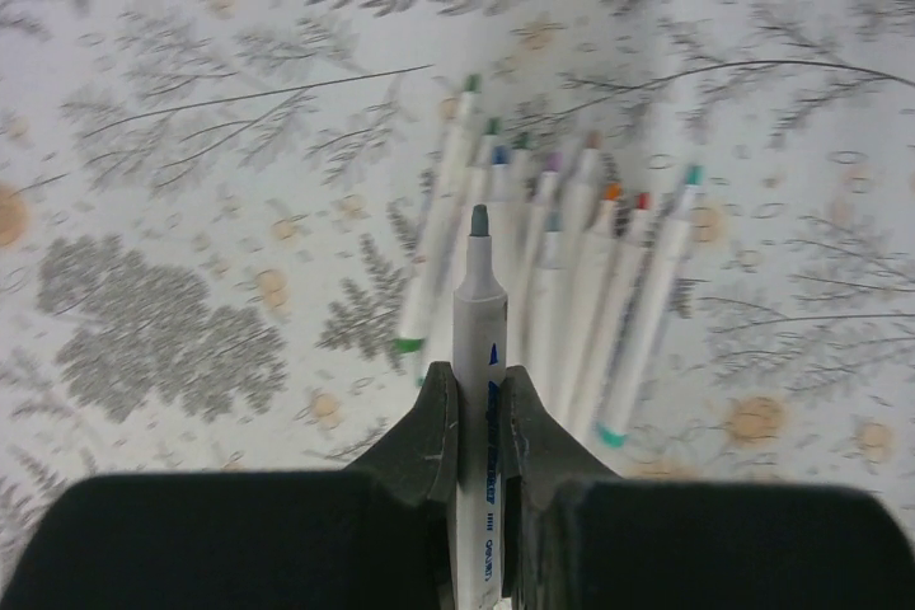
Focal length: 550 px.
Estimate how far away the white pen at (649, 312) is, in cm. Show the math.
Physical size ≈ 11.7 cm
Edges: (606, 443), (698, 165)
Size in pixels = √((698 - 606)² + (443 - 165)²) = 293 px
Depth = focal length × physical size / size in pixels = 550 × 11.7 / 293 = 22.0 cm
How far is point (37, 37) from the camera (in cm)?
24.0
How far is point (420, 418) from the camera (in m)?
0.103
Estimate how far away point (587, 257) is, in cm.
21.9
